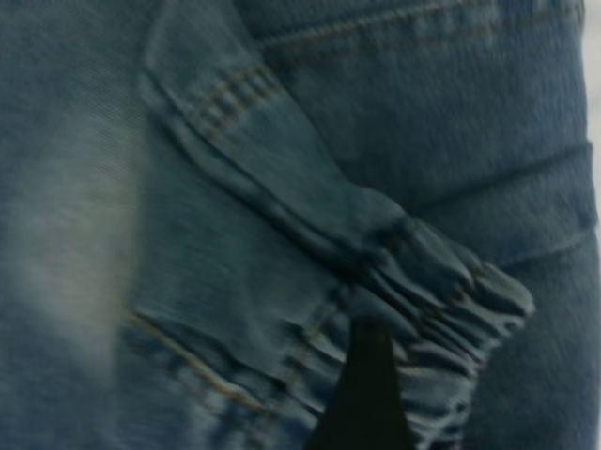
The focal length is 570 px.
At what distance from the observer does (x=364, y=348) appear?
4.32 inches

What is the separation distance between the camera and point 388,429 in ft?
0.27
